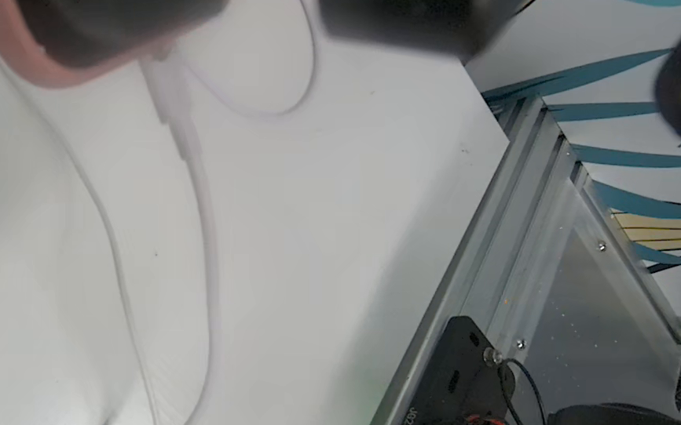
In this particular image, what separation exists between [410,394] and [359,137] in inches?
6.13

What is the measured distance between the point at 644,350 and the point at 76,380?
0.537 metres

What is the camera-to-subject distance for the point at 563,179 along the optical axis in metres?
0.534

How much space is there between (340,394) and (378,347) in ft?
0.137

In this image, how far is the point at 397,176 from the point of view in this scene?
15.14 inches

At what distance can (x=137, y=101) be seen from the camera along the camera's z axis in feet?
0.824

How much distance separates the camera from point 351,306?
33.5cm

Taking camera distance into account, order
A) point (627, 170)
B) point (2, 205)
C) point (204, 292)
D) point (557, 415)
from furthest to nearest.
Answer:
point (627, 170) > point (557, 415) > point (204, 292) > point (2, 205)

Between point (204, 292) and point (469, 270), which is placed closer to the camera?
point (204, 292)

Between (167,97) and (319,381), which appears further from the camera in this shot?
(319,381)

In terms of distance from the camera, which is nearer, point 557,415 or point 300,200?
point 557,415

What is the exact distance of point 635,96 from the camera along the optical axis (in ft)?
1.645

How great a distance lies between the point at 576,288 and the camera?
1.694 ft

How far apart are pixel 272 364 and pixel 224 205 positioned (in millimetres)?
85

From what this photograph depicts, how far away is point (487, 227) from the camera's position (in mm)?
445

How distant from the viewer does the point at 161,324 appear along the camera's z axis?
24.1cm

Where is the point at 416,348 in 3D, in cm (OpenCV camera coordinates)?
(4.5, 8.4, 36.9)

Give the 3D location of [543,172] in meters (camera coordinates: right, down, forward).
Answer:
(0.158, -0.029, 0.511)

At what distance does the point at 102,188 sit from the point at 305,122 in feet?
0.457

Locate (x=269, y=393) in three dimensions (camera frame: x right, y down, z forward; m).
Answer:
(-0.038, 0.091, 0.280)

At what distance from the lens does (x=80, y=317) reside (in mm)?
212

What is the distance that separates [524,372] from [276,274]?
0.221 m

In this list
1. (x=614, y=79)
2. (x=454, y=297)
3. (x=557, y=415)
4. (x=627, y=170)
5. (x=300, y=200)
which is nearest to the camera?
(x=557, y=415)
